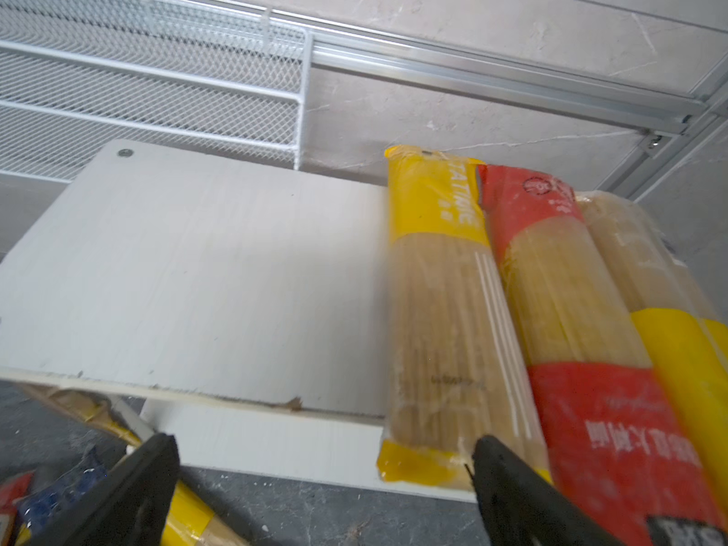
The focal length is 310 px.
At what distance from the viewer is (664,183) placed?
0.432 meters

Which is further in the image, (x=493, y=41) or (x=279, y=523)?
(x=279, y=523)

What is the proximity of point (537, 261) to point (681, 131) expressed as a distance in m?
0.312

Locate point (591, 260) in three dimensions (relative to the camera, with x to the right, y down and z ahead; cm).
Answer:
(15.6, -0.9, 23.5)

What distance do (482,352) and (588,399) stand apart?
0.059m

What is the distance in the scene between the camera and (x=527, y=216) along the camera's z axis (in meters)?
0.257

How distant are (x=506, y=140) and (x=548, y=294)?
270mm

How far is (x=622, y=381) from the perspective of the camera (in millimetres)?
183

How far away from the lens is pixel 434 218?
23.5 cm

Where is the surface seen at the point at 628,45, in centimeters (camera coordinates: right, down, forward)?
(26.3, -21.5, 34.5)

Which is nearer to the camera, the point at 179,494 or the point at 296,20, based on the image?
the point at 296,20

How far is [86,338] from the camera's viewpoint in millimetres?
152

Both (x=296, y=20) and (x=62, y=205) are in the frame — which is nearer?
(x=62, y=205)

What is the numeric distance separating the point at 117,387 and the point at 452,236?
0.731 feet

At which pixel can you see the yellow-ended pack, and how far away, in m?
(442, 307), 0.188 m

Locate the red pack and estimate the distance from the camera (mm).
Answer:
(569,307), 210 mm

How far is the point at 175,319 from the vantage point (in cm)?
17.2

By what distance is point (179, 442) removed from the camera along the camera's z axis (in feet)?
1.195

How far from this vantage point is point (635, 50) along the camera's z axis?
13.76 inches
